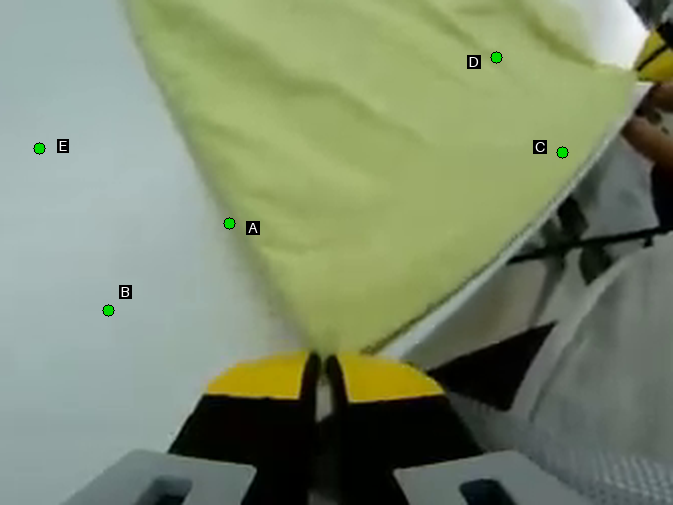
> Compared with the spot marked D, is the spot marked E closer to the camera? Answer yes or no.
yes
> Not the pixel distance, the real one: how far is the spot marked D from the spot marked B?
That's roughly 9.7 inches.
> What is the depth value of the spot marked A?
Looks like 5.7 inches.
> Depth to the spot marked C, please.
Roughly 9.3 inches from the viewpoint.
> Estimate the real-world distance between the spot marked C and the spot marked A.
I get 8.2 inches.
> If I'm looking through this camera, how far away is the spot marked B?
Depth: 4.7 inches.
